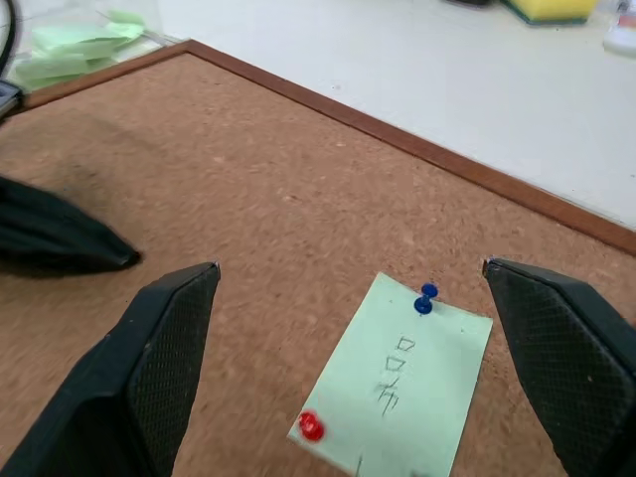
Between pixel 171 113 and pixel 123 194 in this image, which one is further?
pixel 171 113

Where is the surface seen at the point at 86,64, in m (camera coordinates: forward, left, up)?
(0.322, 0.188, 0.146)

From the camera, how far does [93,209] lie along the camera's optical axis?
0.660 ft

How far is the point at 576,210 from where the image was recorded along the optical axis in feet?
0.667

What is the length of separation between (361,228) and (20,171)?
0.196m

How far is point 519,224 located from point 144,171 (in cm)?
20.5

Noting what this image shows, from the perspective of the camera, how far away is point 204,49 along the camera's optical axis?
0.339 meters

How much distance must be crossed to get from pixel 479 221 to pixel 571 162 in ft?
0.361

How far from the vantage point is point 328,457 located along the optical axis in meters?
0.125

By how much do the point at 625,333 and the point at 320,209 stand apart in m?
0.150

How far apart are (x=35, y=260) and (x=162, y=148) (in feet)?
0.330

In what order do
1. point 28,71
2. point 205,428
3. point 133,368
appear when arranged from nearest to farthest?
1. point 133,368
2. point 205,428
3. point 28,71

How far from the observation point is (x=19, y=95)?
18.5 centimetres

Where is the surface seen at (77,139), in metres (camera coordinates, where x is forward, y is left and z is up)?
(0.244, 0.149, 0.063)

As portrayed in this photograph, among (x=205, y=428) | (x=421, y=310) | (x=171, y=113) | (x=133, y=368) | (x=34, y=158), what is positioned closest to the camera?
(x=133, y=368)

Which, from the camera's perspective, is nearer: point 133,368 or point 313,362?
point 133,368

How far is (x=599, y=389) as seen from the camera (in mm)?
62

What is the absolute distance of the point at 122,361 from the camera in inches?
2.39

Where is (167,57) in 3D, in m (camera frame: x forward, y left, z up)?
(0.328, 0.123, 0.154)

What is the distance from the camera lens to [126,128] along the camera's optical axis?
0.832ft

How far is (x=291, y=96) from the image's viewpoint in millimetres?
283

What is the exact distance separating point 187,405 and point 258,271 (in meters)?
0.098

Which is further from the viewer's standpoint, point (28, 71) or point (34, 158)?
point (28, 71)
